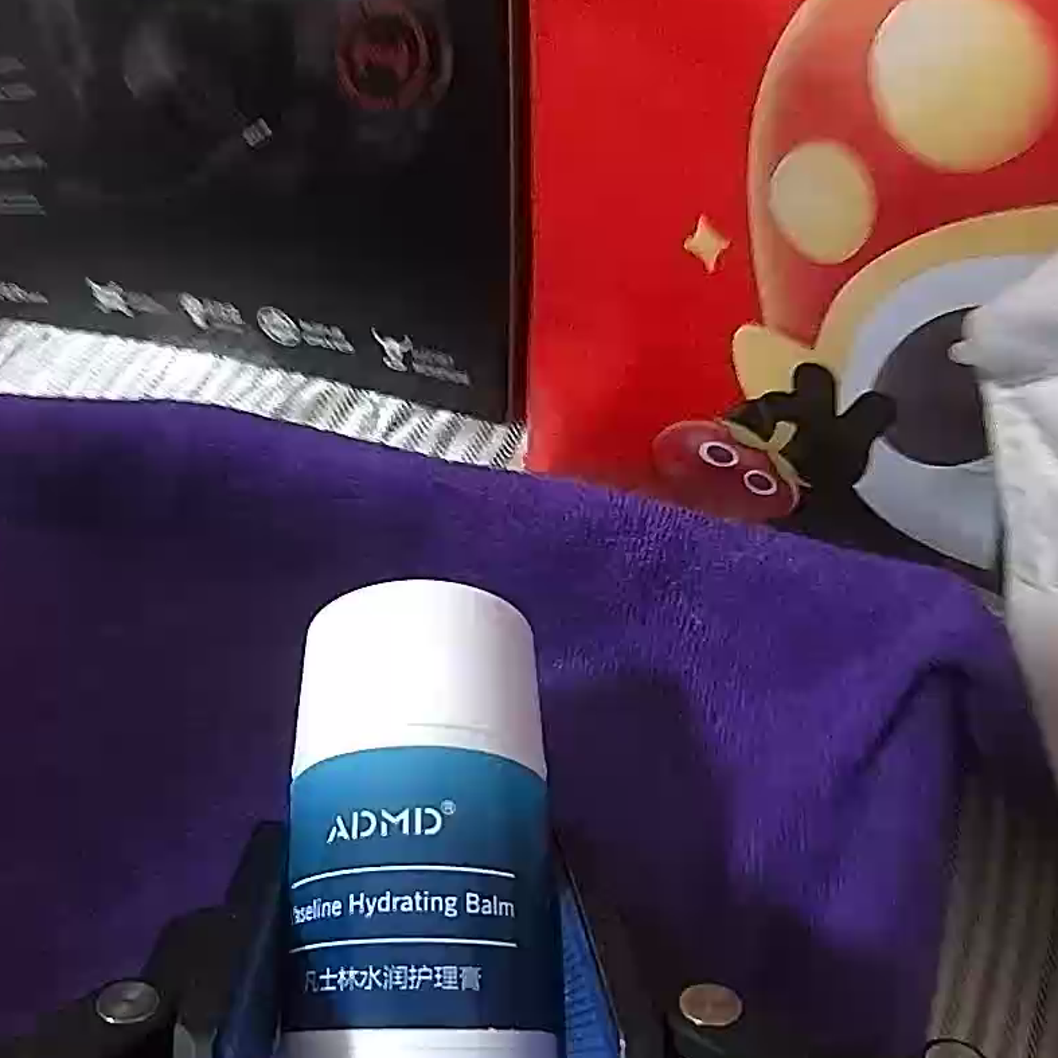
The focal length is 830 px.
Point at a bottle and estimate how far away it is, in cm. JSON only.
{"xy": [420, 968], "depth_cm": 8.5}
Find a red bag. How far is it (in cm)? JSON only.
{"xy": [883, 3], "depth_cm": 7.4}
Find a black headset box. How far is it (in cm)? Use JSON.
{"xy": [182, 3], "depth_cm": 13.3}
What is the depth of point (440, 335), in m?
0.192
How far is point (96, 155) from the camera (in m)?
0.179
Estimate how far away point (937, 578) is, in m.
0.127
